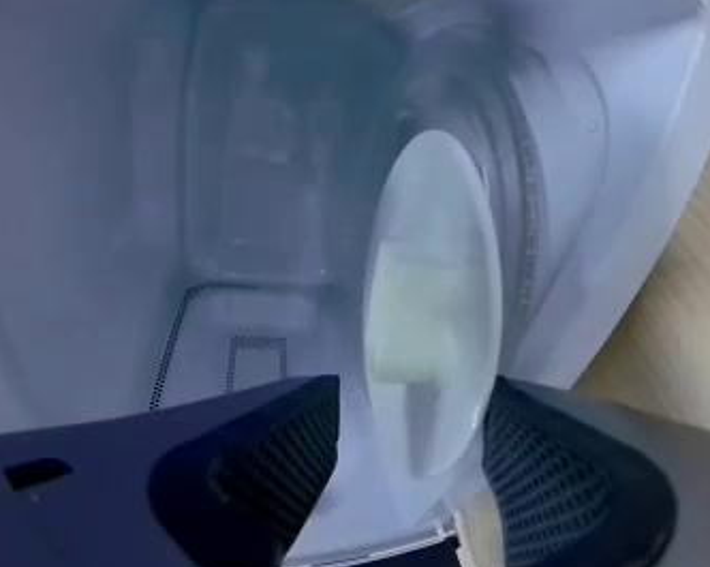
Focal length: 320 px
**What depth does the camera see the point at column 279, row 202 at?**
about 315 millimetres

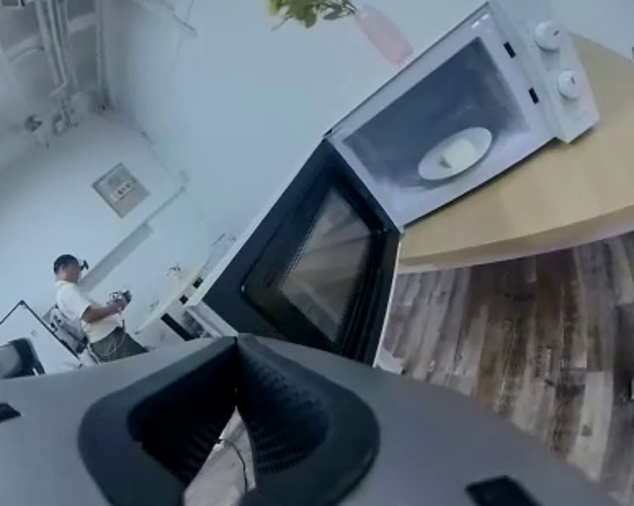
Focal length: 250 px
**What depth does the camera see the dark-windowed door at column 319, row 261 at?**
about 308 millimetres

